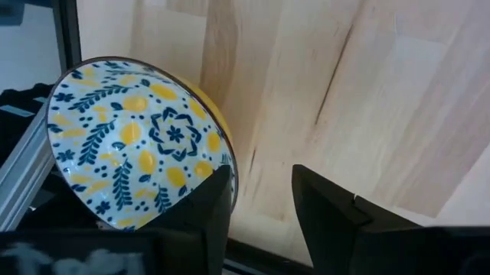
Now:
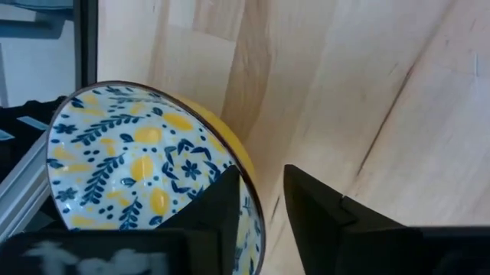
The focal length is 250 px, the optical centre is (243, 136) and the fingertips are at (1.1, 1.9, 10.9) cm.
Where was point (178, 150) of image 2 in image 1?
[163, 117]
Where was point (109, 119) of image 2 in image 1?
[102, 89]
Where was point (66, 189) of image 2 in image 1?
[65, 150]
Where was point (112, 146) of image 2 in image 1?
[103, 113]
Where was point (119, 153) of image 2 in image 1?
[110, 120]
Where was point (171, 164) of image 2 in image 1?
[157, 129]
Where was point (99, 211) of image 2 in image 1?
[94, 170]
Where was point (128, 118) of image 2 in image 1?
[118, 88]
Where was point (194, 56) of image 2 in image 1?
[170, 31]
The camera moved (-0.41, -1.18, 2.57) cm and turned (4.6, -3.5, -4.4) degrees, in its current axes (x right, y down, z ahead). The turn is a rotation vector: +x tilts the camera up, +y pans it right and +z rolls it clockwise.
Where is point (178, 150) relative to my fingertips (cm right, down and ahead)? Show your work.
Match in image 1: (163, 117)
Lens distortion: small
With the camera's turn undone = (163, 117) rotated by (-4.6, 3.5, 4.4) degrees = (181, 132)
Shift in y = 132 − 150 = -18 px
Pixels from centre = 132 − 136 = -4 px
Depth = (focal length × move down − pixels from centre × move ahead) ÷ shift = (250 × (-1.18) − (-4) × 2.57) ÷ (-18) = (-295 − (-10.28)) ÷ (-18) = -284.72 ÷ (-18) = 15.8 cm
Right of the camera = (x − centre x) × depth ÷ focal length = (178 − 243) × 15.8 ÷ 250 = -4.1 cm
Down from the camera = (y − centre y) × depth ÷ focal length = (150 − 136) × 15.8 ÷ 250 = 0.9 cm
From the fingertips = (right, down, depth) − fingertips = (-4.1, 0.9, 15.8) − (1.1, 1.9, 10.9) = (-5.2, -1.0, 4.9) cm
If I closed now, would that point be between the fingertips? no
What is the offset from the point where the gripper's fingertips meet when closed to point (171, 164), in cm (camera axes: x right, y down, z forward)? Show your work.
Match in image 1: (157, 129)
Lens distortion: small
With the camera's turn undone = (157, 129) rotated by (-4.6, 3.5, 4.4) degrees = (174, 143)
Shift in y = 143 − 164 = -21 px
Pixels from centre = 143 − 136 = 7 px
Depth = (focal length × move down − pixels from centre × move ahead) ÷ shift = (250 × (-1.18) − 7 × 2.57) ÷ (-21) = (-295 − 17.99) ÷ (-21) = -312.99 ÷ (-21) = 14.9 cm
Right of the camera = (x − centre x) × depth ÷ focal length = (171 − 243) × 14.9 ÷ 250 = -4.3 cm
Down from the camera = (y − centre y) × depth ÷ focal length = (164 − 136) × 14.9 ÷ 250 = 1.7 cm
From the fingertips = (right, down, depth) − fingertips = (-4.3, 1.7, 14.9) − (1.1, 1.9, 10.9) = (-5.4, -0.2, 4.0) cm
If I closed now, would that point be between the fingertips? no
